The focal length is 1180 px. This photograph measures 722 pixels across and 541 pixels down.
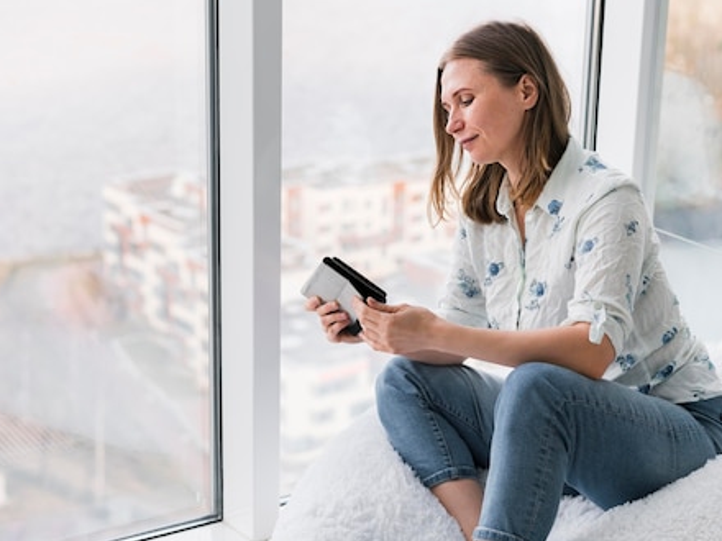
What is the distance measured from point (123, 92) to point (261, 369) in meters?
0.53

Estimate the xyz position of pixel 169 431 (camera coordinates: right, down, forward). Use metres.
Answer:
(-0.35, 0.30, 2.18)

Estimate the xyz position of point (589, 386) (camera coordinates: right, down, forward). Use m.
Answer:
(0.30, 0.15, 1.54)

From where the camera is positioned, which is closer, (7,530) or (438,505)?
(438,505)

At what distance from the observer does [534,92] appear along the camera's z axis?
1712 mm

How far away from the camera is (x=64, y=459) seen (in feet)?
6.75

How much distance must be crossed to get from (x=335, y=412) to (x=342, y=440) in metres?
0.60

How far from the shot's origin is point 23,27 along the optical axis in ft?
6.23

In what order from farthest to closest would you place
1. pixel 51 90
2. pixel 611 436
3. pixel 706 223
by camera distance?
pixel 706 223
pixel 51 90
pixel 611 436

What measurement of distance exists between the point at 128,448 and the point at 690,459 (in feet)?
3.33

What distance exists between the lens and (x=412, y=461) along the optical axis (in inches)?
68.3

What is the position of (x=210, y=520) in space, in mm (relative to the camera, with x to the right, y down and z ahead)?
(-286, 476, 2249)

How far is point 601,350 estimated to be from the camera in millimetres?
1566

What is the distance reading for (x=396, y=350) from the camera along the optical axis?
166 centimetres

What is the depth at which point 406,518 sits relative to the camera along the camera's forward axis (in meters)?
1.65

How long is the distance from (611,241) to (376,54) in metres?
0.89

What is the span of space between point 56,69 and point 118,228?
11.4 inches

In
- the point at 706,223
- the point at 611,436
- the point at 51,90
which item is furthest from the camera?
the point at 706,223

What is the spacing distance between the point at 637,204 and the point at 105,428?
40.3 inches

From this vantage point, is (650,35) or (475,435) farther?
(650,35)

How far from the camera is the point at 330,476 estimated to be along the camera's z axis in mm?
1722

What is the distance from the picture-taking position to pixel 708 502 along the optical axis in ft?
4.99

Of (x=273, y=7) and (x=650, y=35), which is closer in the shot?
(x=273, y=7)
